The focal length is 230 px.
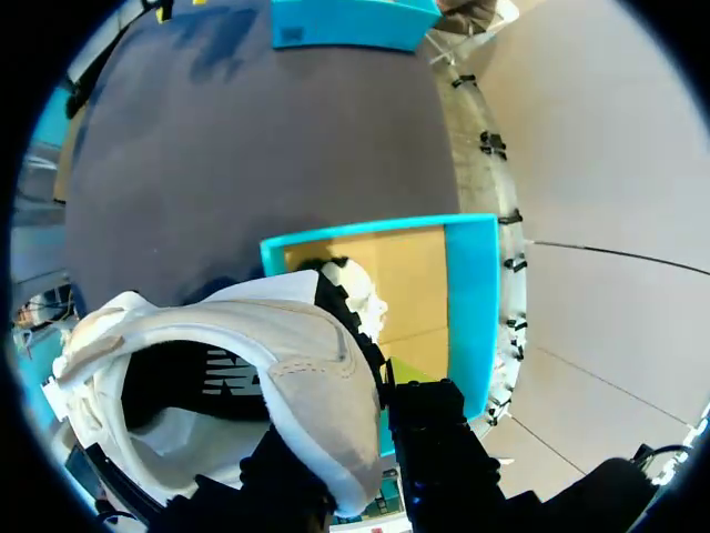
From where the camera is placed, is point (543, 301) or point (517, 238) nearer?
point (543, 301)

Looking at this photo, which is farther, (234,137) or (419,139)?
(419,139)

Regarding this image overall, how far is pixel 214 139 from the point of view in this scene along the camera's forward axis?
0.285 m

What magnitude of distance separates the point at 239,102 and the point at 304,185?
0.710 feet

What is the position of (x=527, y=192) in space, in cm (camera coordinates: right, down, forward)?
(101.4, -52.0, 120.2)

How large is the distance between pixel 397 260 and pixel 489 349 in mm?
220

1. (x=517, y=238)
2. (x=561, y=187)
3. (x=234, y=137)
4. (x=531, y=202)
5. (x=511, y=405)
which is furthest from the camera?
(x=511, y=405)

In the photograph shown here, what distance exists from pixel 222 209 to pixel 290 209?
0.117m

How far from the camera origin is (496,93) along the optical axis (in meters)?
1.048

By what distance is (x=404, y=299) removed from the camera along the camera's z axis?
16.46 inches

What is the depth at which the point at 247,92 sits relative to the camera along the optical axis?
28.2cm

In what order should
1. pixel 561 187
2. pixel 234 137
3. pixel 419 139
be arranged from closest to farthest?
pixel 234 137, pixel 419 139, pixel 561 187

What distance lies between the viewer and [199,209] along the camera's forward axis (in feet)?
0.984

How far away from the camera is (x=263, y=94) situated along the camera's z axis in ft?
0.958

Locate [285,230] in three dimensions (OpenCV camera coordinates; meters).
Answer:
(-0.135, -0.068, 0.350)

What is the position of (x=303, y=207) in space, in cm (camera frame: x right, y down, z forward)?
(-10.7, -10.5, 35.1)

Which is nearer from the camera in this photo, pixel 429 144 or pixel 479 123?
pixel 429 144

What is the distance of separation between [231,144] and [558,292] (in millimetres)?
1716

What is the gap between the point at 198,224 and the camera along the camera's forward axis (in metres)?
0.304

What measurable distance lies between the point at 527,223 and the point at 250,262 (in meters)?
1.604

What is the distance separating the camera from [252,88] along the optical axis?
28.2cm

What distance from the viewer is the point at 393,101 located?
0.357 metres

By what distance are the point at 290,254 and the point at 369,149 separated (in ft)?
0.733
